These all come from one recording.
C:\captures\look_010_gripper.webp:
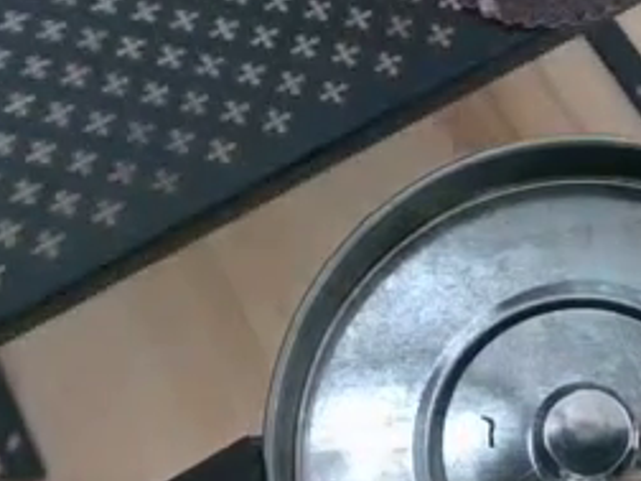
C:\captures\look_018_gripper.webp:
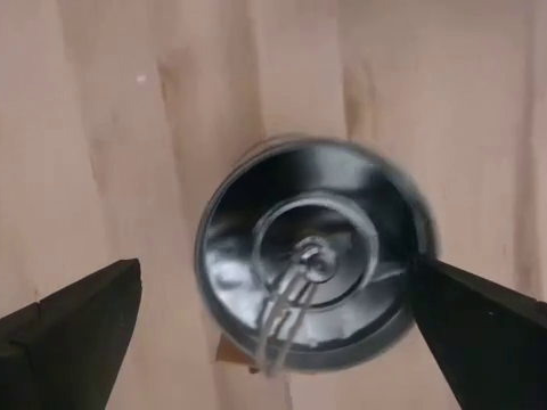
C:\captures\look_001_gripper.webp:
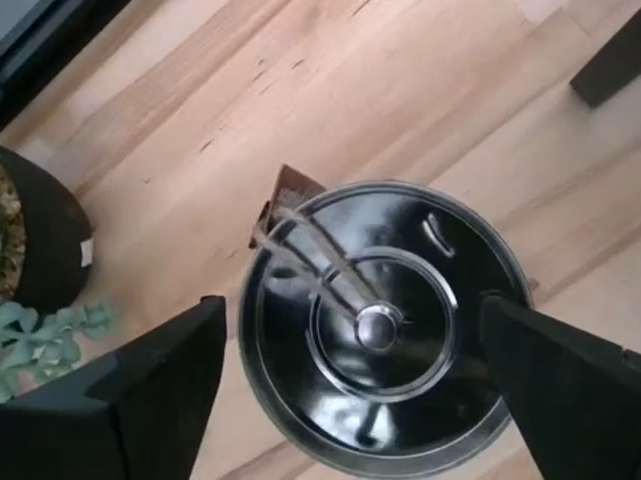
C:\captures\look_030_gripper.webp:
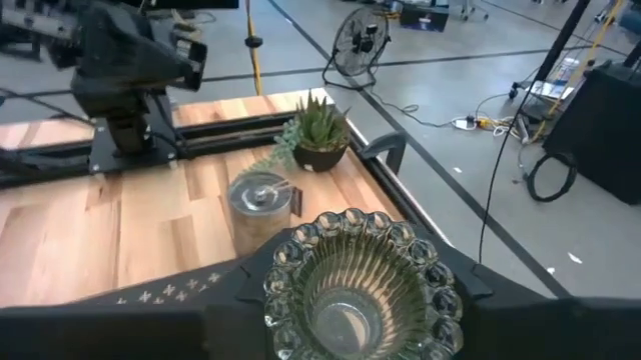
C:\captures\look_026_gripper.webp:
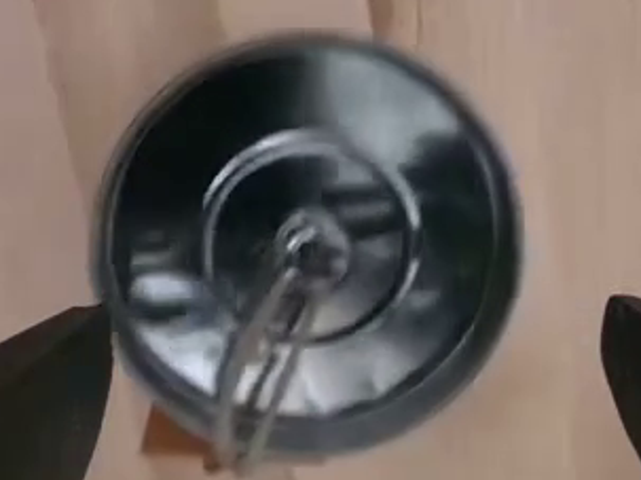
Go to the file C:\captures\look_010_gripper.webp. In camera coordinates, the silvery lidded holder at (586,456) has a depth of eighty-nine millimetres.
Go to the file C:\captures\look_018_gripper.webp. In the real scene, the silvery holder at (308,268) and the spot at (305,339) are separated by twenty-five millimetres, point to point.
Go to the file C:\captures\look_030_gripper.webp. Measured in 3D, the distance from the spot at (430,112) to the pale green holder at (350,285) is two thousand five hundred sixty-six millimetres.
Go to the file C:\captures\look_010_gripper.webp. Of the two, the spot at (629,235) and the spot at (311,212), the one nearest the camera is the spot at (629,235).
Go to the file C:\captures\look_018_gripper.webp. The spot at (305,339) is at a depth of one hundred twenty-four millimetres.
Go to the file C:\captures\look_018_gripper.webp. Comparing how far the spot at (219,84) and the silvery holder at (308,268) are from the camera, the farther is the spot at (219,84).
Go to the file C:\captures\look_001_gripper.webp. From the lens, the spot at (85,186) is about two hundred thirty-five millimetres away.
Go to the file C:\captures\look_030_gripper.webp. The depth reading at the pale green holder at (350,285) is eighty-two millimetres.
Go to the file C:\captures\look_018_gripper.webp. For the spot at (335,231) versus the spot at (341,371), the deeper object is the spot at (341,371).
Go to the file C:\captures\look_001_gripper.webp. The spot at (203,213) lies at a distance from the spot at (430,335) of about one hundred forty-five millimetres.
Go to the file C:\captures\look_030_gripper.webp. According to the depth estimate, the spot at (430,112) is two thousand four hundred forty-three millimetres from the camera.
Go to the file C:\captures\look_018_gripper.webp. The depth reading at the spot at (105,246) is two hundred four millimetres.
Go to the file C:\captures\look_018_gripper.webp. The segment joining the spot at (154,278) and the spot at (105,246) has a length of thirty-three millimetres.
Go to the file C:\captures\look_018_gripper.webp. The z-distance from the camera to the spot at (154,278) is two hundred nine millimetres.
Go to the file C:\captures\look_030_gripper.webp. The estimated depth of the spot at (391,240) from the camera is eighty-one millimetres.
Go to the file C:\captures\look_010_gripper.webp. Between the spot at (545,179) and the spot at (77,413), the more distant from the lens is the spot at (77,413).
